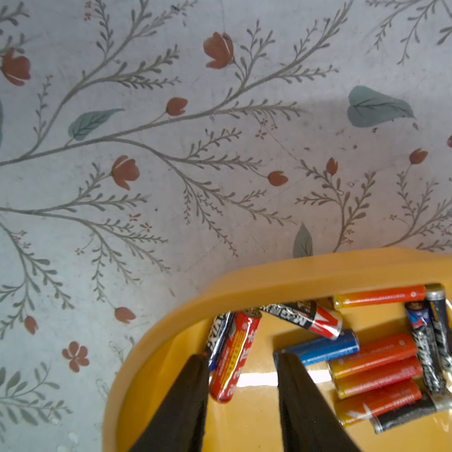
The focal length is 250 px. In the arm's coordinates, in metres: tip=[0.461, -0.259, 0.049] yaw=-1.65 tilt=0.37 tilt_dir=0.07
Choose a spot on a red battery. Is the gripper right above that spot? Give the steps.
Red battery: at (235, 356)
Where the gripper would land: (254, 322)
Offset right in the image: about -0.010 m
Offset up in the image: about -0.017 m
Image right, in the arm's axes = (cos(yaw), sin(yaw)) = (cos(-1.65), sin(-1.65)) = (-0.079, -0.997)
Image up, in the arm's axes = (-sin(yaw), cos(yaw)) = (0.997, -0.079)
Move = offset right * image right + offset up * image up = -0.010 * (-0.079, -0.997) + (-0.017) * (0.997, -0.079) = (-0.016, 0.011) m
Target = tip + move = (0.461, -0.259) + (-0.016, 0.011) = (0.445, -0.248) m
Distance to move = sqrt((-0.016)^2 + 0.011^2) = 0.019 m
Lined up (within 0.02 m)? 0.019 < 0.02, so yes
